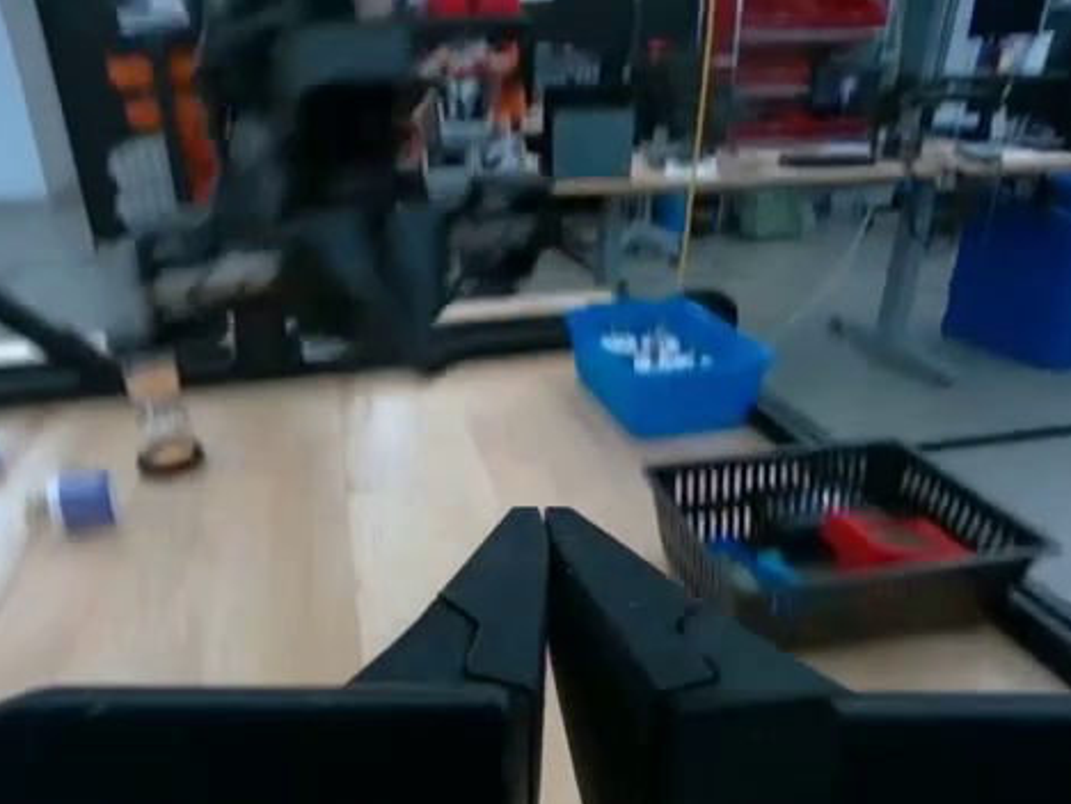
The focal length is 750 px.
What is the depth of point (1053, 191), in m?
2.50
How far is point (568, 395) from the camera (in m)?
0.62
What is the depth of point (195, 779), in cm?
3.6
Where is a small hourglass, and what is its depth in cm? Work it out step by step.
Pixel: (172, 452)
Edge pixels: (154, 352), (172, 472)
Span in the image = sqrt((172 - 154)**2 + (472 - 352)**2) = 121 px
Actual span ~ 8.5 cm
Distance from the camera = focal length * actual span / span in the image = 750 * 8.5 / 121 = 52.7 cm
